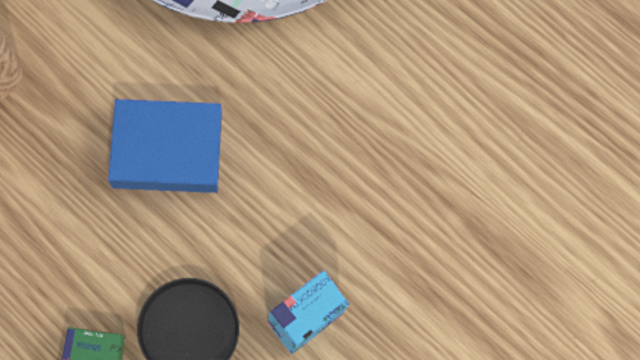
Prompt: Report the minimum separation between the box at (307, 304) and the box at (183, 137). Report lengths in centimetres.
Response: about 7.8 cm

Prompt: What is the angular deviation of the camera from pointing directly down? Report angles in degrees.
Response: about 16°

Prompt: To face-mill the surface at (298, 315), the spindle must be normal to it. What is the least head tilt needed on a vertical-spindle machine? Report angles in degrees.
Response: about 0°

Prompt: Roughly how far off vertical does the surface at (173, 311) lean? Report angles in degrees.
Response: about 90°

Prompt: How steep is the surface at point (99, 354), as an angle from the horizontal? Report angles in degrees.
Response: about 0°

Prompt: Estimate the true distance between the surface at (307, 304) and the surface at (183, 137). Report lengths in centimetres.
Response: about 12.6 cm

